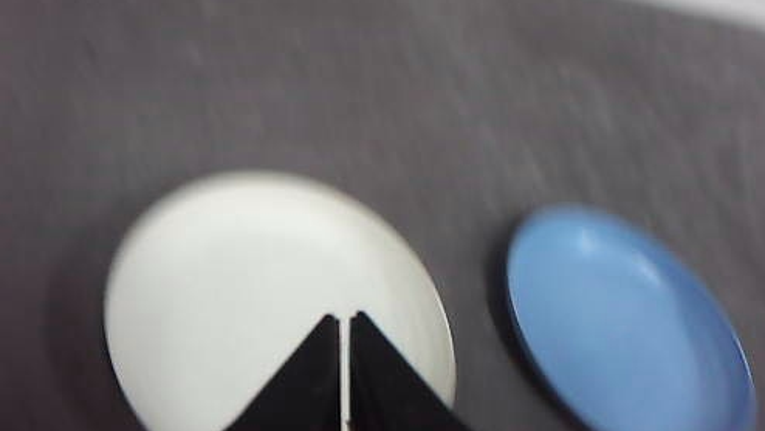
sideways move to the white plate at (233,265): left 7.1 centimeters
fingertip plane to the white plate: 27.8 centimeters
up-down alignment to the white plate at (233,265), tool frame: down 13.8 centimeters
